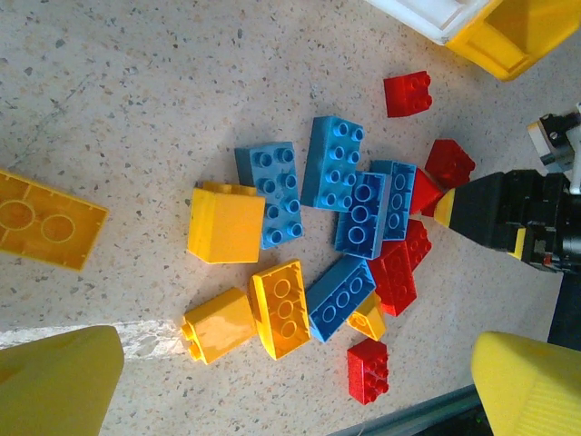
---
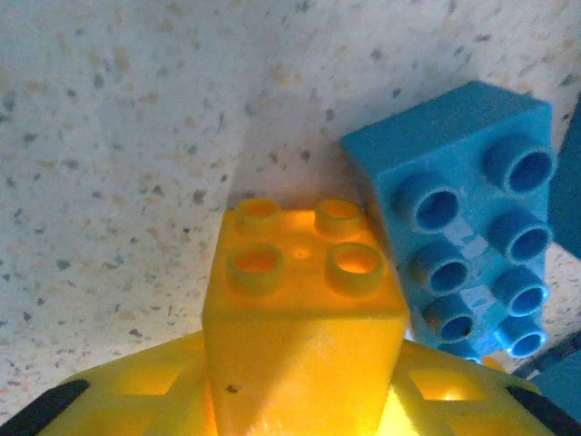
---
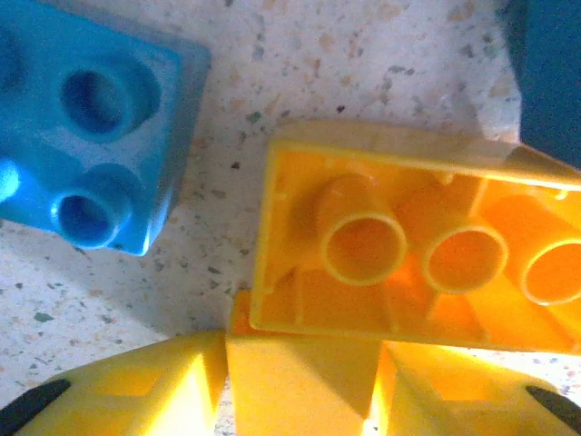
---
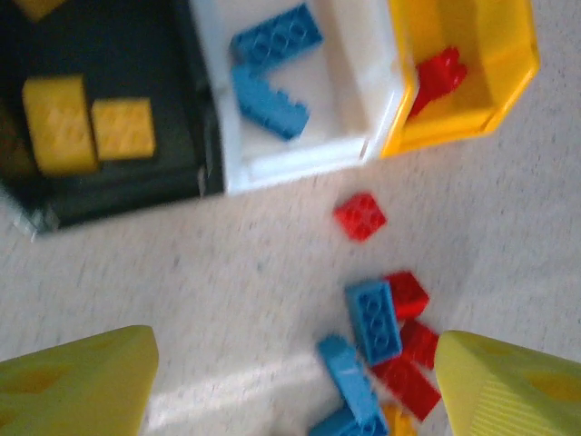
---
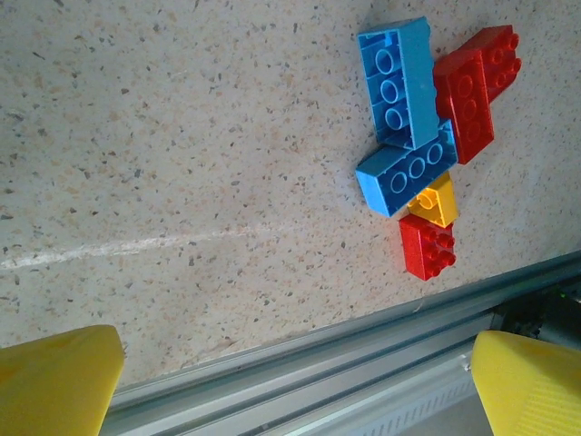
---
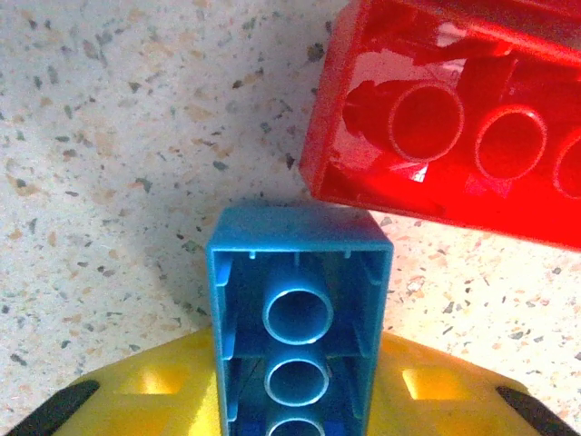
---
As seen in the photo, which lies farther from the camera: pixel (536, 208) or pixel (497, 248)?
pixel (497, 248)
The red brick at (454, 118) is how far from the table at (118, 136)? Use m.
0.065 m
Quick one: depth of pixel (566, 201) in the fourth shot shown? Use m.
0.383 m
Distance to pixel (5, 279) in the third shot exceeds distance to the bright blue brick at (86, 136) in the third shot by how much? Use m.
0.038 m
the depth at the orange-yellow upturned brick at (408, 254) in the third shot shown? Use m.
0.058 m
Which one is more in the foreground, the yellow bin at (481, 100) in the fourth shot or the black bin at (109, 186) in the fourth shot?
the black bin
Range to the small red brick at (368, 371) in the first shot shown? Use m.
0.306 m
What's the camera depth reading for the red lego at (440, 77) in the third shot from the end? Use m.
0.281 m
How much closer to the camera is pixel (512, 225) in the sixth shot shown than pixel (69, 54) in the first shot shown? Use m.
0.100 m
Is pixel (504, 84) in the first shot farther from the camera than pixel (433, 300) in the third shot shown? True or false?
true
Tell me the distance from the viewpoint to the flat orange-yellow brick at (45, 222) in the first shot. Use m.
0.152 m
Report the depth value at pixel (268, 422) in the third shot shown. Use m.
0.085 m
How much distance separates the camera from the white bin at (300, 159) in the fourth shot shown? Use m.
0.248 m
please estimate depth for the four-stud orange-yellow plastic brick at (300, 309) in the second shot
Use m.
0.057 m
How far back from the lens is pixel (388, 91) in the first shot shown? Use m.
0.288 m
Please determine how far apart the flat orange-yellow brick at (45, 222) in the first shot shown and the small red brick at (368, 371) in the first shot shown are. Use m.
0.267 m
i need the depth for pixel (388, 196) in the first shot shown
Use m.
0.287 m
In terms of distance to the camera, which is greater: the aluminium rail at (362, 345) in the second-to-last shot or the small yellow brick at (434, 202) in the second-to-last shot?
the aluminium rail
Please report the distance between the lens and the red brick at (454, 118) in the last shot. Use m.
0.057 m
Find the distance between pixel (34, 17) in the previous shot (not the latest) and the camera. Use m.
0.126 m
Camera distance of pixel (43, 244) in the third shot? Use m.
0.077 m
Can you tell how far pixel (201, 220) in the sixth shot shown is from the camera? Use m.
0.082 m
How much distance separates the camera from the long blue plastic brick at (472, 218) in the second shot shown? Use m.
0.065 m
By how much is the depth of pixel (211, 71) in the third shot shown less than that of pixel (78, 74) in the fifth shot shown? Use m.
0.076 m
